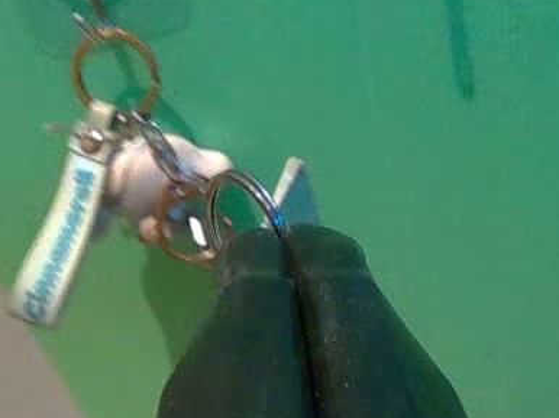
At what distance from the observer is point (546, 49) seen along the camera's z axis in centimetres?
16.4

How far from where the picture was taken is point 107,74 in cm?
17.2

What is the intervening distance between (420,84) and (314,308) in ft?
0.37

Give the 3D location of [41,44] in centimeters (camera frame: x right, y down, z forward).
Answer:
(-7.0, -4.8, 16.8)

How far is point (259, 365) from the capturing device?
64 millimetres

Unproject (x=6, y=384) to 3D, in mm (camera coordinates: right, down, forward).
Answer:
(-147, 94, 309)

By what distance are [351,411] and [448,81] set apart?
0.423 ft

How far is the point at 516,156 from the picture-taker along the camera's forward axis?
0.604 ft

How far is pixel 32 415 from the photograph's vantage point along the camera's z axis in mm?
328

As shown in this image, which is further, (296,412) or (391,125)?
(391,125)

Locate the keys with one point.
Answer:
[146,181]

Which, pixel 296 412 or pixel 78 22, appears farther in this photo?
pixel 78 22

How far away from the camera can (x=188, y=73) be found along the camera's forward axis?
171 mm

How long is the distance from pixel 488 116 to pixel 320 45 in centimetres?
5.4

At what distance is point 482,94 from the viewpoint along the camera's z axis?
0.565ft

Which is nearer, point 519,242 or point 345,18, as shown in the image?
point 345,18

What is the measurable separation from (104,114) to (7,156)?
0.149 feet

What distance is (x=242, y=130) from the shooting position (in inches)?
7.09
